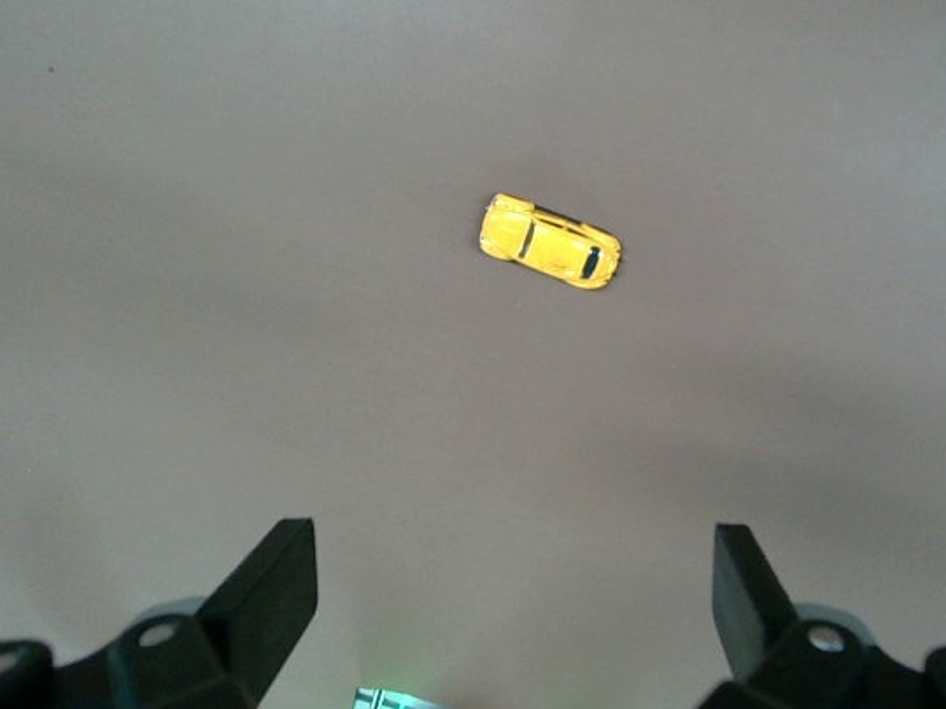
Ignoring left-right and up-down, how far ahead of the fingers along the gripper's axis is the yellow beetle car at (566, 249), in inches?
14 inches.
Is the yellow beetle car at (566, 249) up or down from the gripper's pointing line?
Up.
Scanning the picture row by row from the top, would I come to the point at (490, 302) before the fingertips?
Yep.
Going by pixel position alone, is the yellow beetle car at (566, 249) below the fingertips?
Nope.
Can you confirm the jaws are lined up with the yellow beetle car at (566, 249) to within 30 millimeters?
Nope.
